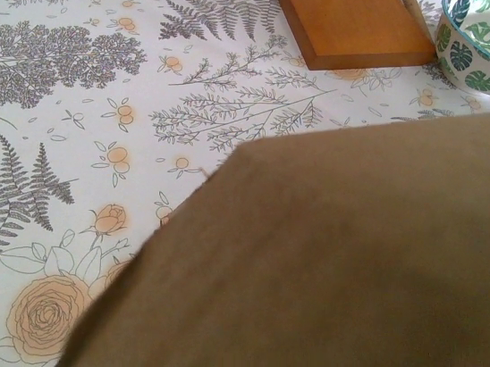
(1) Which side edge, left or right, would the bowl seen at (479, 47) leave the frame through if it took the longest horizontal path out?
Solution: left
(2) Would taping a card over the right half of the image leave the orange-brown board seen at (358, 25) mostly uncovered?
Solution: no
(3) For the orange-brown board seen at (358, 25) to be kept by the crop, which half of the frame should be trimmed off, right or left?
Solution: left
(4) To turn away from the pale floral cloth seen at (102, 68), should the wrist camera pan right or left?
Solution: right
